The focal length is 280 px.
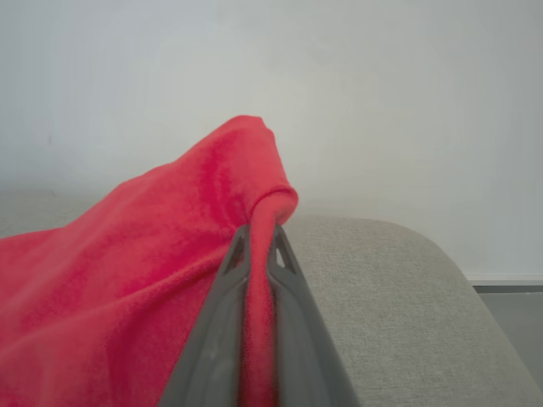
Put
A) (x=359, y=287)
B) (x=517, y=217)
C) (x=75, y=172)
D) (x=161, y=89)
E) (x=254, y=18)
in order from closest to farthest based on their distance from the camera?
(x=359, y=287) < (x=254, y=18) < (x=161, y=89) < (x=75, y=172) < (x=517, y=217)

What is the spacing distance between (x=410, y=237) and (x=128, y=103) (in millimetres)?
362

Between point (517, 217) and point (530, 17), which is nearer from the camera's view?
point (530, 17)

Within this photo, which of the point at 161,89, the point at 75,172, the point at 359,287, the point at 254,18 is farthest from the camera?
the point at 75,172

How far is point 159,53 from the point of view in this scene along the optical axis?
0.306 metres

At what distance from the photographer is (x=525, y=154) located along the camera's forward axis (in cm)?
39.5

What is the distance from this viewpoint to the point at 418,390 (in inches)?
6.46

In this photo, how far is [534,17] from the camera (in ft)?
0.971

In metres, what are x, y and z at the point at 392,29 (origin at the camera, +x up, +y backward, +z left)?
(0.187, -0.302, -0.131)

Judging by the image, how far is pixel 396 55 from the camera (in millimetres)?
317

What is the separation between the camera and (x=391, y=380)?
167 millimetres

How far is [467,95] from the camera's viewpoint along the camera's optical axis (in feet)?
1.129

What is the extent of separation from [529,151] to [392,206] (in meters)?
0.205

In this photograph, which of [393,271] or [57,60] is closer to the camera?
[393,271]

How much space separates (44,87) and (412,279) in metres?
0.447

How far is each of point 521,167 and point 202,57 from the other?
47.6 cm

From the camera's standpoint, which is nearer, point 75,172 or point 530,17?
point 530,17

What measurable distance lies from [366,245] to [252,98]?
215 mm

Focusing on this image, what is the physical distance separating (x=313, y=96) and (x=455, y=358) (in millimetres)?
297

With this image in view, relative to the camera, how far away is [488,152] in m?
0.391

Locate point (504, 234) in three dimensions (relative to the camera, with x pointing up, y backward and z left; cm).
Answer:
(-5.8, -50.0, -44.1)

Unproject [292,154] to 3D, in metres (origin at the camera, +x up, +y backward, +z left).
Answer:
(0.068, -0.383, -0.029)

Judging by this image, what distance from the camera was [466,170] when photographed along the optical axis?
408 millimetres
